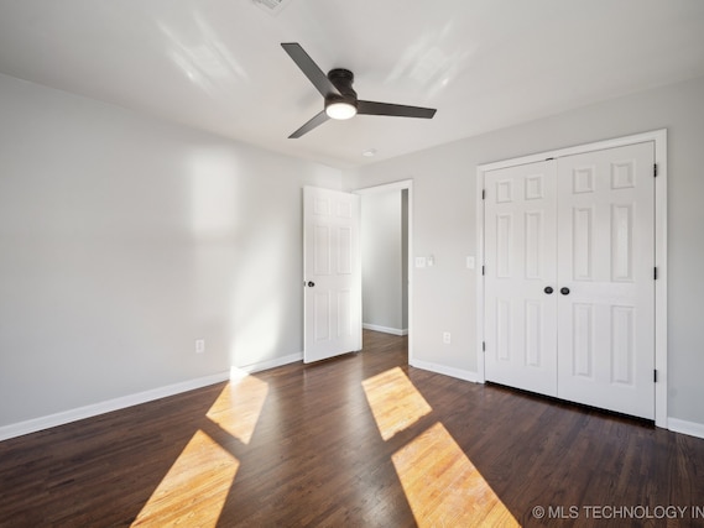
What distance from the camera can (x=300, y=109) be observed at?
113 inches

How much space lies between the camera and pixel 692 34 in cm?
190

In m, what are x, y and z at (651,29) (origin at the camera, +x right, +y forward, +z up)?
(1.69, 1.87, 1.32)

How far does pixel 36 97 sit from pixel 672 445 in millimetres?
5118

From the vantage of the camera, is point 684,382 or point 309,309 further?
point 309,309

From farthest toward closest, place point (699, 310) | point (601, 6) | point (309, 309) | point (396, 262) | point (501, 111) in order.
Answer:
point (396, 262) > point (309, 309) > point (501, 111) > point (699, 310) > point (601, 6)

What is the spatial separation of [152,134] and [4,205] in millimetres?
1194

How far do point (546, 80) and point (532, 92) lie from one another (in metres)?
0.15

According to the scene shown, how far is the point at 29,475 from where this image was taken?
6.81ft

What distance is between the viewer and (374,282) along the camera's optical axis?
6.15m

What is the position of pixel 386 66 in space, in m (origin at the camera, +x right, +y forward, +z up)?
(0.23, 2.24, 1.30)

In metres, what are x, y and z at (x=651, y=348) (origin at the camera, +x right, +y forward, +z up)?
(2.28, 2.52, -0.64)

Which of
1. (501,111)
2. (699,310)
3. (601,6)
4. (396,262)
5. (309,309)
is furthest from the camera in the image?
(396,262)

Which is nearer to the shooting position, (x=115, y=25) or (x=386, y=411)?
(x=115, y=25)

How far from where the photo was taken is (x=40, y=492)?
1.93 meters

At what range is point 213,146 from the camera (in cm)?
351

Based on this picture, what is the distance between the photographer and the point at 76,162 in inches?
108

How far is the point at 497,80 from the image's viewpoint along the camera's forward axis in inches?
94.9

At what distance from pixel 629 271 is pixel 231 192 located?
3700mm

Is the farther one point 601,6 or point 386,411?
point 386,411

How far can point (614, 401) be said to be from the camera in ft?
8.79

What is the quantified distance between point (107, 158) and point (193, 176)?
692mm

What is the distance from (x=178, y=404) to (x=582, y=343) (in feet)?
11.5
